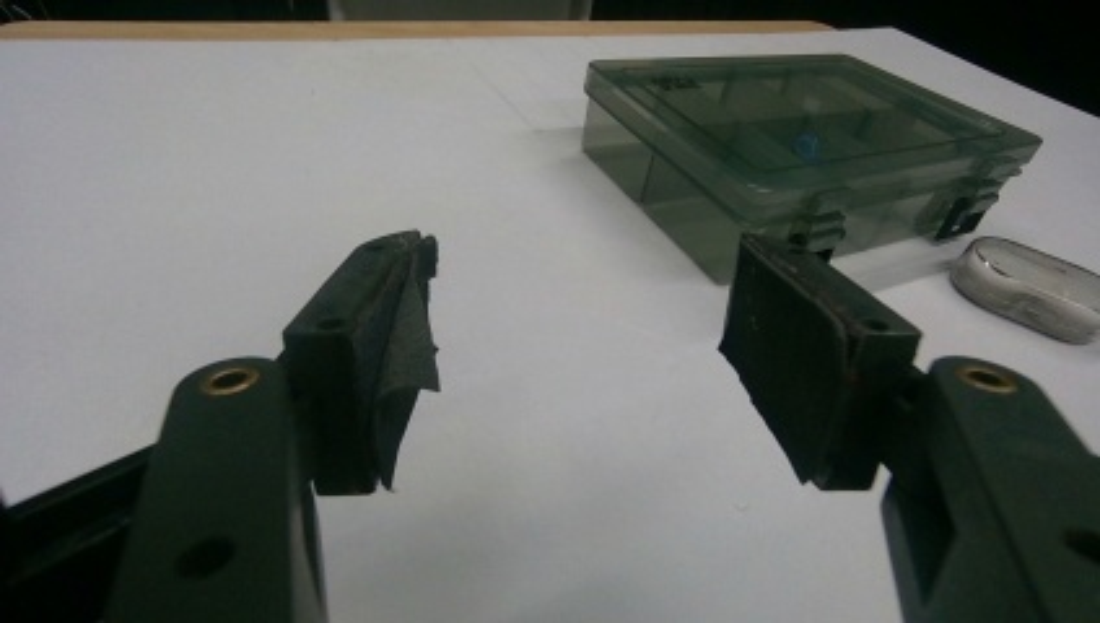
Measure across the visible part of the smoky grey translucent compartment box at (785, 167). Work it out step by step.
True size ≈ 21.2 cm
Edges: (606, 172), (1026, 162)
Apparent size = √((1026 − 606)² + (172 − 162)²) = 420 px
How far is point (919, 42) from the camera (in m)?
0.634
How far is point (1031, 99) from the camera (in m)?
0.528
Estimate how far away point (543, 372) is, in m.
0.191
